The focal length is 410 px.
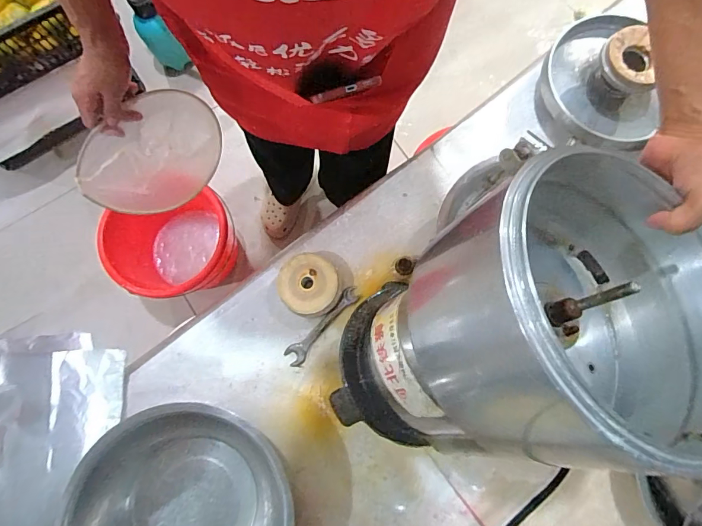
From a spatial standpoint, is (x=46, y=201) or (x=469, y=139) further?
(x=46, y=201)

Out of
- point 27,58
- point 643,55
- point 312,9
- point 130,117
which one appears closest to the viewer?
point 312,9

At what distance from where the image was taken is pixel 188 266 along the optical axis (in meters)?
1.199

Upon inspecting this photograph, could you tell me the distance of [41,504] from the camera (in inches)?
23.35

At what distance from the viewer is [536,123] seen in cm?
76.1

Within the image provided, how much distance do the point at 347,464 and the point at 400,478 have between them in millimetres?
87

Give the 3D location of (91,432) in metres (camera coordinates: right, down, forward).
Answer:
(-0.389, 0.252, 0.644)

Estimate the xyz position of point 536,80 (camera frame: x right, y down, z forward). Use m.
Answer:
(0.362, -0.357, 0.778)

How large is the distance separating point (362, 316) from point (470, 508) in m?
0.352

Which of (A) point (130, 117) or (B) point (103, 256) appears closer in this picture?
(A) point (130, 117)

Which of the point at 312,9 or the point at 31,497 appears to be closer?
the point at 312,9

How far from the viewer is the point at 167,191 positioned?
690 millimetres

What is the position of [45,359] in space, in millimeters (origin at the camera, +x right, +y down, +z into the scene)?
(-472, 148, 658)

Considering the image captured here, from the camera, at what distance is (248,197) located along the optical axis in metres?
1.262

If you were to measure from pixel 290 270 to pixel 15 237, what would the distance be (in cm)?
106.8

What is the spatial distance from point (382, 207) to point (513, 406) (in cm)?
40.9

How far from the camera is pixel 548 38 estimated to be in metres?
1.293

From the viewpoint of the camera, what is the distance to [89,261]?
130.8cm

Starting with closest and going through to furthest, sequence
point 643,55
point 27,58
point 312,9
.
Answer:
point 312,9 < point 643,55 < point 27,58

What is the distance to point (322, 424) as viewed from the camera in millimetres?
695

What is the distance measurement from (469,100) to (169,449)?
4.223ft

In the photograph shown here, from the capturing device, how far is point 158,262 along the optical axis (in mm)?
1190

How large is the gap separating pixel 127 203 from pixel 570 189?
24.37 inches
